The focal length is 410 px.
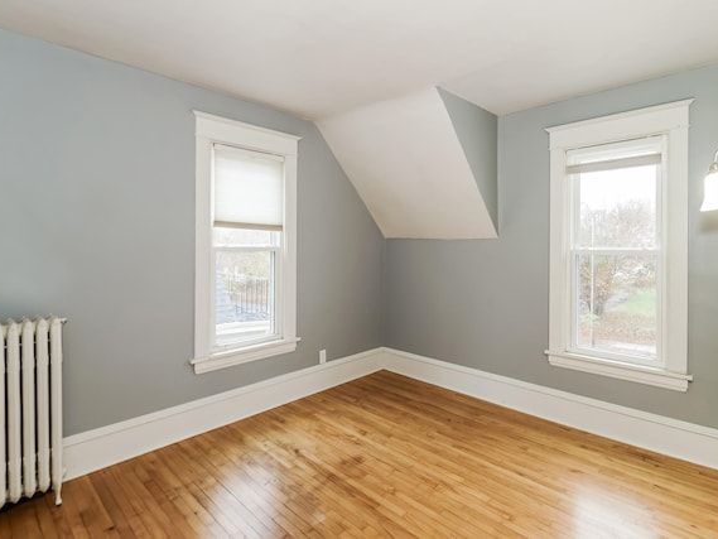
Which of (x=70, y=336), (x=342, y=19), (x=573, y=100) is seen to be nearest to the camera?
(x=342, y=19)

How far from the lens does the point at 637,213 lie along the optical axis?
9.33 ft

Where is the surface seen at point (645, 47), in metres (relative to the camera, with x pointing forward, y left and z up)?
(2.30, -1.65, 1.28)

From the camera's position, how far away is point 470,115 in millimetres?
3208

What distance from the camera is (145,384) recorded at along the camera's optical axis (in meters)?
2.75

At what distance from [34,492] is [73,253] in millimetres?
1308

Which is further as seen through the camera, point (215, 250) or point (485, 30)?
point (215, 250)

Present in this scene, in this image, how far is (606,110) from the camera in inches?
114

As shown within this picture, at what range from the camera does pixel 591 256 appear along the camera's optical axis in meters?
3.08

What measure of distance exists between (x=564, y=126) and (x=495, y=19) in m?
1.40

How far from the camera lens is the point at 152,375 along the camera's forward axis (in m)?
2.78

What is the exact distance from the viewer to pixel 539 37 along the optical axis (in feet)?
7.22

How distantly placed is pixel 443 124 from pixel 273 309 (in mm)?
2083

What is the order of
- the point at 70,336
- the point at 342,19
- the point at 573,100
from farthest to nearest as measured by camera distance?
the point at 573,100, the point at 70,336, the point at 342,19

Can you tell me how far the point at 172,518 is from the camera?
6.83 ft

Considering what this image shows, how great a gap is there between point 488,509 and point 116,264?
2.63 metres

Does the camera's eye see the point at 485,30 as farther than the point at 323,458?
No

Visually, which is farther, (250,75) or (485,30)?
(250,75)

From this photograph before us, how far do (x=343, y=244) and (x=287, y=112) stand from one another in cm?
133

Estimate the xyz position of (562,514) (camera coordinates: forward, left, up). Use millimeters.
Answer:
(2098, -1063, -1280)

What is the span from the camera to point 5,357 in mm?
2075

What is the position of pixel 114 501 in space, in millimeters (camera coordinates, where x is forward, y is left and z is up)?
(2217, 1324, -1258)

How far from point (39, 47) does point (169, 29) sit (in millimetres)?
800
